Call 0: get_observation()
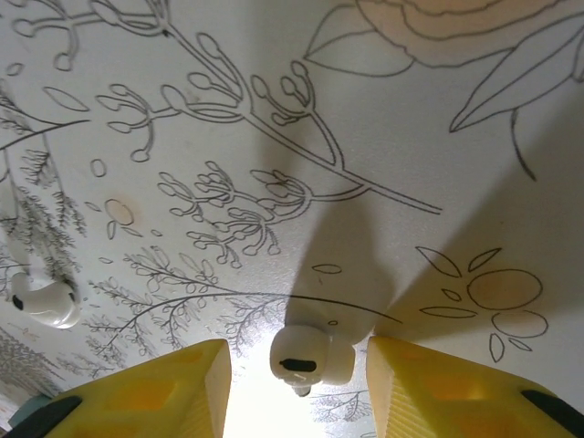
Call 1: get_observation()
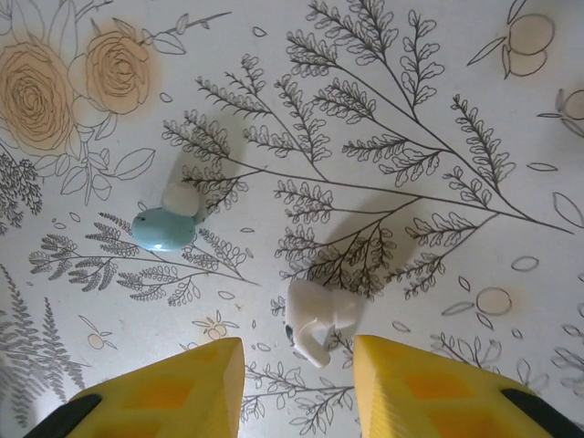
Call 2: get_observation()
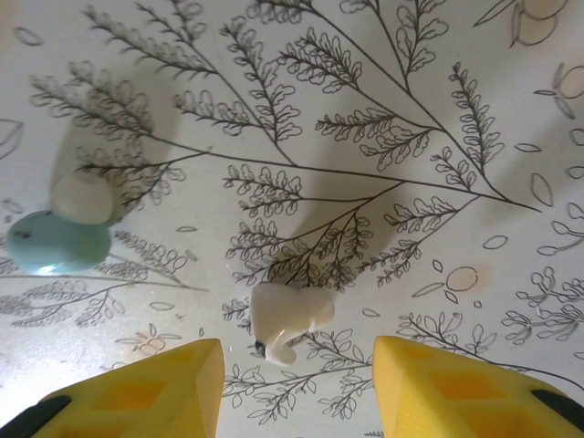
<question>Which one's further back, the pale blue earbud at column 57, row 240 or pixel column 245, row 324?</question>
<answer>My answer is pixel column 245, row 324.</answer>
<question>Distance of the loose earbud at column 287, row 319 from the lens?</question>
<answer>Roughly 91 millimetres.</answer>
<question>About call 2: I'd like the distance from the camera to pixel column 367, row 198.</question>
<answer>Somewhere near 89 millimetres.</answer>
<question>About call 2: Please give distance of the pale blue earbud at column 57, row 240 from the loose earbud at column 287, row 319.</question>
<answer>The distance is about 56 millimetres.</answer>
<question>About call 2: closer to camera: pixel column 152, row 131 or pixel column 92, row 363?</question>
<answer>The closer one is pixel column 152, row 131.</answer>
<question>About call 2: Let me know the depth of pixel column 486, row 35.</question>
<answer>73 millimetres.</answer>
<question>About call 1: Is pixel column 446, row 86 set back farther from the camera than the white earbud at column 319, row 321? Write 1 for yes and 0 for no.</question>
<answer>0</answer>
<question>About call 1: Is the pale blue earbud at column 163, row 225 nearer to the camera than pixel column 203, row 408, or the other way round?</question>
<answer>Going with pixel column 203, row 408.</answer>
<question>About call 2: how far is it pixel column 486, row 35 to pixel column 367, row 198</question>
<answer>They're about 43 millimetres apart.</answer>
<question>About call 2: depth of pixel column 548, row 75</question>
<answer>77 millimetres.</answer>
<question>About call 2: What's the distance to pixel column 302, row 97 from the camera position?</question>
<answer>Depth: 77 millimetres.</answer>
